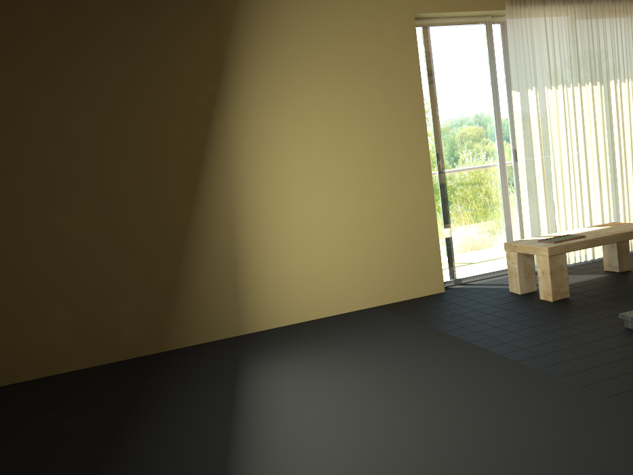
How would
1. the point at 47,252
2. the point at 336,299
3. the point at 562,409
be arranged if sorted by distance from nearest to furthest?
the point at 562,409, the point at 47,252, the point at 336,299

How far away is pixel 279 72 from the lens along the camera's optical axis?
14.9 feet

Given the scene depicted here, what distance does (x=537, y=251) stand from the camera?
14.4ft

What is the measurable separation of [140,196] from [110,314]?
33.8 inches

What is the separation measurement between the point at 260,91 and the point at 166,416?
2.47 m

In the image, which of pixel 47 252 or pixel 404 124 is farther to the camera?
pixel 404 124

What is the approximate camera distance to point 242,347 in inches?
165

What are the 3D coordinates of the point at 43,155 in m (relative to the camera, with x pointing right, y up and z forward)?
(-1.82, 0.55, 4.05)

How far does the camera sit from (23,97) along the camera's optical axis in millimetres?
3994

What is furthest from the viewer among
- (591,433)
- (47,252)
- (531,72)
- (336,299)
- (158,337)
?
(531,72)

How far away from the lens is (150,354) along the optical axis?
4350 mm

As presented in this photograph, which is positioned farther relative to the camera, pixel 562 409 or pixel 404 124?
pixel 404 124

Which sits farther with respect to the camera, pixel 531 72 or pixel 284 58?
pixel 531 72

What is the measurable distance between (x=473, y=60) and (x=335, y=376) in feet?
10.7

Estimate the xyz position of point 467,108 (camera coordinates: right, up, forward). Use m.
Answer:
(1.33, 1.14, 5.26)

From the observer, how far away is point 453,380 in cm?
306

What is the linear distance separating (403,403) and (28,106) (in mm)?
3074

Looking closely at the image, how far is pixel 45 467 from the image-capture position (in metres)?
2.68

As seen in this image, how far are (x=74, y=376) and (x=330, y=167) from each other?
2366mm

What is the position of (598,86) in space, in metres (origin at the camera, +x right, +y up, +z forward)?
(2.58, 1.39, 5.46)

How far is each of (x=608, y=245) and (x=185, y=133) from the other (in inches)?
140

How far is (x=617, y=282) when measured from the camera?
15.1ft

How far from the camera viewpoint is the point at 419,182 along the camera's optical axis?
4.96 m
